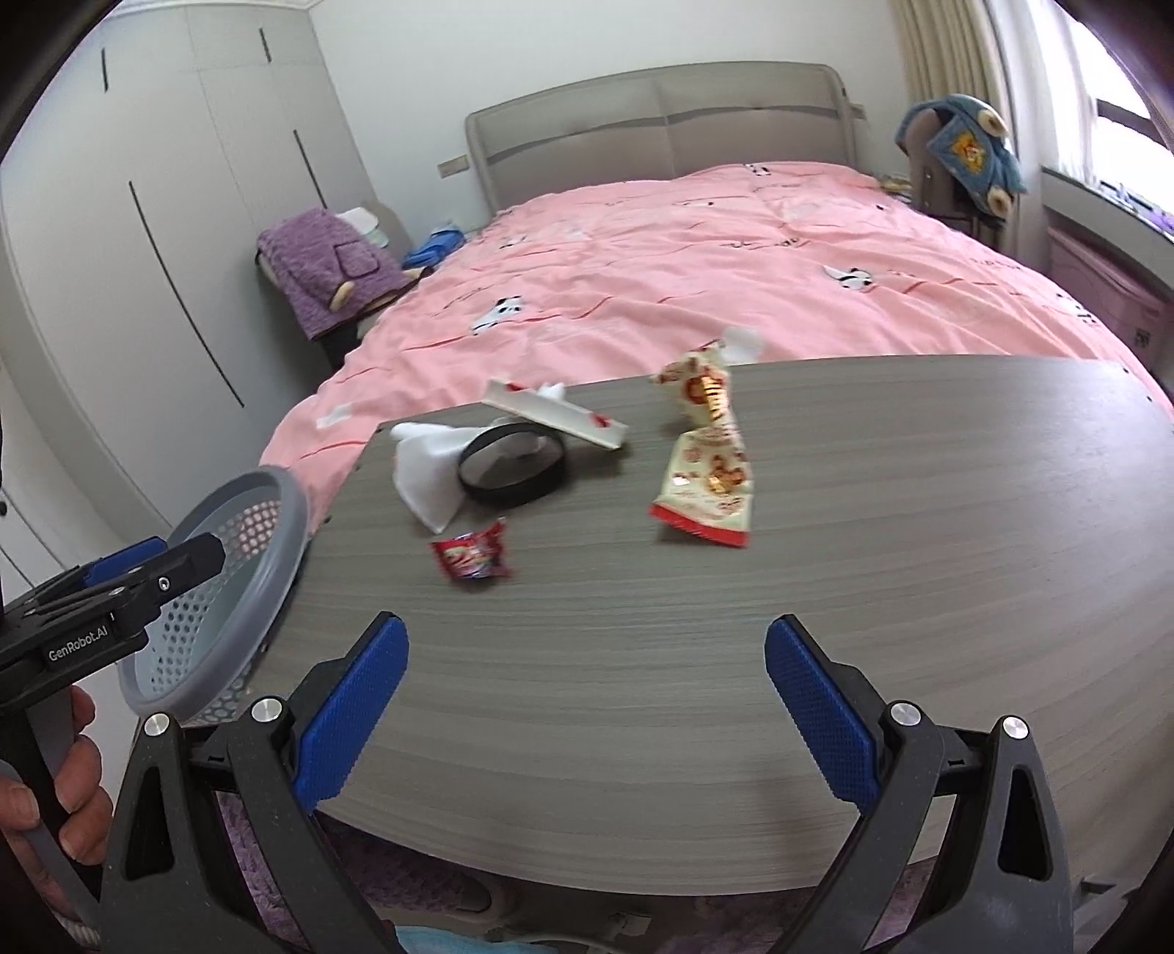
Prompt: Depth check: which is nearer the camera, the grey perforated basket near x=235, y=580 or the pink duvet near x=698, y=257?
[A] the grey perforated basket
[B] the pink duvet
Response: [A]

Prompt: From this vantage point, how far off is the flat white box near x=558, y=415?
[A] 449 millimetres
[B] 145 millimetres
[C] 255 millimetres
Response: [C]

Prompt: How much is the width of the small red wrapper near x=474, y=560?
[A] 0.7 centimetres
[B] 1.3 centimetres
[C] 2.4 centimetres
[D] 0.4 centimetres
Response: [C]

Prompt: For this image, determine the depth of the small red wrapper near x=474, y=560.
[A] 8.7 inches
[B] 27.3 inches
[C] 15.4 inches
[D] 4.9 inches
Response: [A]

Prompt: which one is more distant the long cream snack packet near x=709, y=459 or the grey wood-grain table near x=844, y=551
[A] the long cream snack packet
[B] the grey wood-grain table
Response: [A]

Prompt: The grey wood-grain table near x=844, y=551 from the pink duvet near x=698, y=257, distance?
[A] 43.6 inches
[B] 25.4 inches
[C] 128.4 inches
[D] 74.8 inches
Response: [B]

